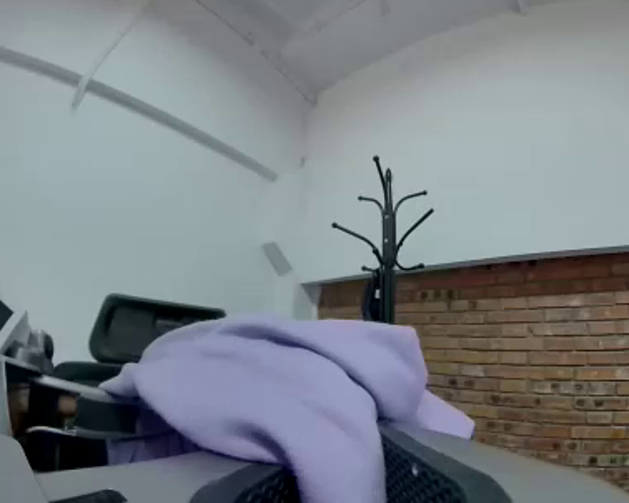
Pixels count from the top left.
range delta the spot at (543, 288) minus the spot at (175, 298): -0.43 metres
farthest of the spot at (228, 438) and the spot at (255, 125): The spot at (255, 125)
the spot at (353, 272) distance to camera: 1.30 metres
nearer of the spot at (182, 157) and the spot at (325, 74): The spot at (182, 157)
